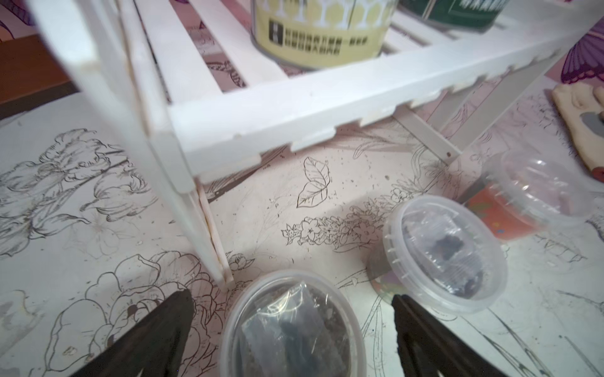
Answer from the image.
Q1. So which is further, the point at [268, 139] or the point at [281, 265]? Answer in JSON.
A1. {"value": "point at [281, 265]"}

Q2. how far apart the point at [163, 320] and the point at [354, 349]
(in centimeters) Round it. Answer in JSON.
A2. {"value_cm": 8}

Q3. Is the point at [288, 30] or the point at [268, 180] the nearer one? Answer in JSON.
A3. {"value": "point at [288, 30]"}

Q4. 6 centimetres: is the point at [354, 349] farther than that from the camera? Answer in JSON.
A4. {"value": true}

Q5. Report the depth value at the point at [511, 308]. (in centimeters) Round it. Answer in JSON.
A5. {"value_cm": 18}

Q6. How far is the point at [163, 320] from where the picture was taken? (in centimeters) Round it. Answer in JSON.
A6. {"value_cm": 8}

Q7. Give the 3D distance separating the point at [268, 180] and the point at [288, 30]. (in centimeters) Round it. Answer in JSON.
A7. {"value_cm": 15}

